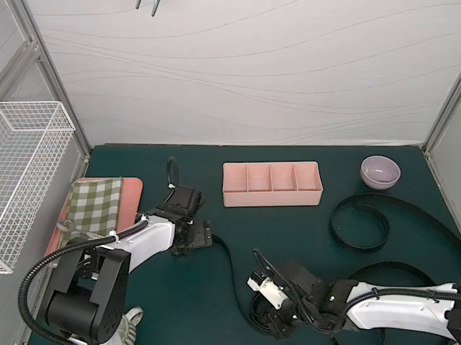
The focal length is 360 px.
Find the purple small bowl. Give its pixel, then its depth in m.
(382, 172), 1.135 m
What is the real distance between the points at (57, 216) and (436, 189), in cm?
115.0
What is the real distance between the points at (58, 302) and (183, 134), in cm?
79.3
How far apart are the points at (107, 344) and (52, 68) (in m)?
0.818
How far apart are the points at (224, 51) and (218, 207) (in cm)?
44.5
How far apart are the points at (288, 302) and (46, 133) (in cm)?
57.6
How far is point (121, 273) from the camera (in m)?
0.490
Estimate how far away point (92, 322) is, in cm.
47.3
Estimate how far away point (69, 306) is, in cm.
48.5
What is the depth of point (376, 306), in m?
0.575
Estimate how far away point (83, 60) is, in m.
1.008
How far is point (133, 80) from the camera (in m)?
1.036
